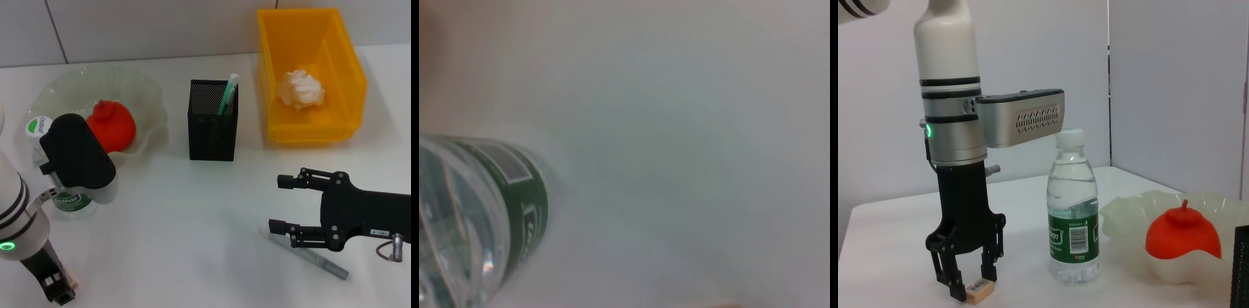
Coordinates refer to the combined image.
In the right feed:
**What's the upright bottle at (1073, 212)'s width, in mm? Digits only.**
59

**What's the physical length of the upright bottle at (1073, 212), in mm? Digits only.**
180

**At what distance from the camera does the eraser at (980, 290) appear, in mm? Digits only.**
430

